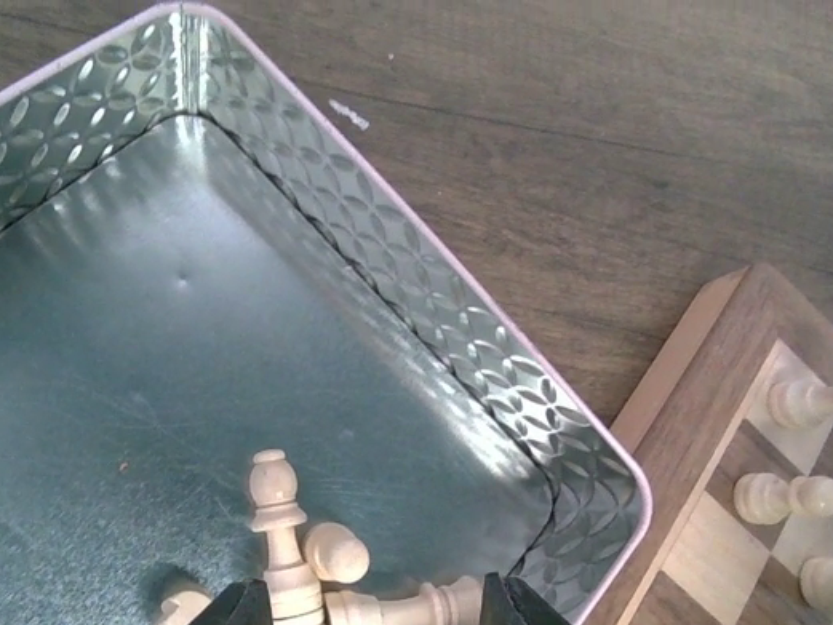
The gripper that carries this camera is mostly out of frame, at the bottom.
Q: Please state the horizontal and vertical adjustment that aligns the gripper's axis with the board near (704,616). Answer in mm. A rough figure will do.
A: Move 97 mm right and 66 mm down.
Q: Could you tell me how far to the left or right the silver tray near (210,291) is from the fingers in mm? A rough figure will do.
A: My estimate is 48 mm left.
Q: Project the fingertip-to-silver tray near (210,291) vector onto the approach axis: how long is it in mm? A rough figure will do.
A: 104 mm ahead.
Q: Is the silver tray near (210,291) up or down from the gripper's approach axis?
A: It's up.
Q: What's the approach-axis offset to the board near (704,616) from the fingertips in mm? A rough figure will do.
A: Roughly 66 mm.
